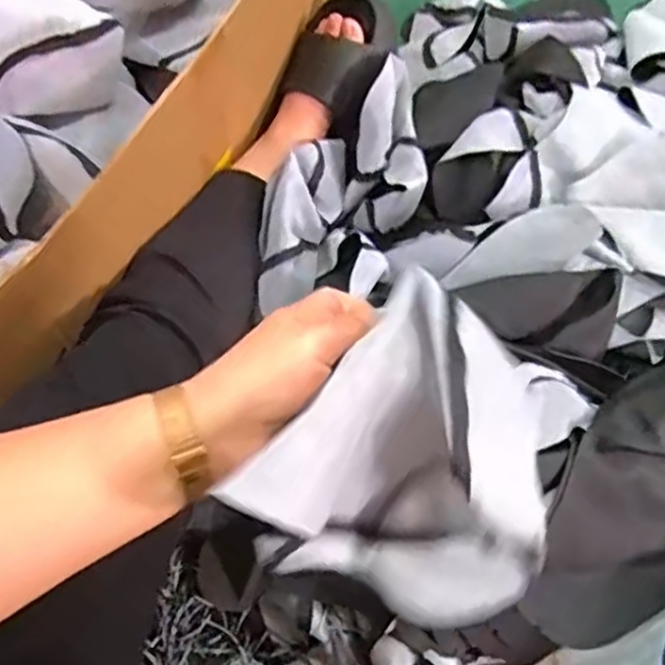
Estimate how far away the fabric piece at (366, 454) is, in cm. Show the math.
Opposite edges: (477, 316), (258, 563)
Real span ≈ 17.2 cm
Span in pixels = sqrt((477 - 258)^2 + (563 - 316)^2) = 330 px
Focal length ≈ 710 px
Distance = focal length * real span / span in pixels = 710 * 17.2 / 330 = 37.0 cm
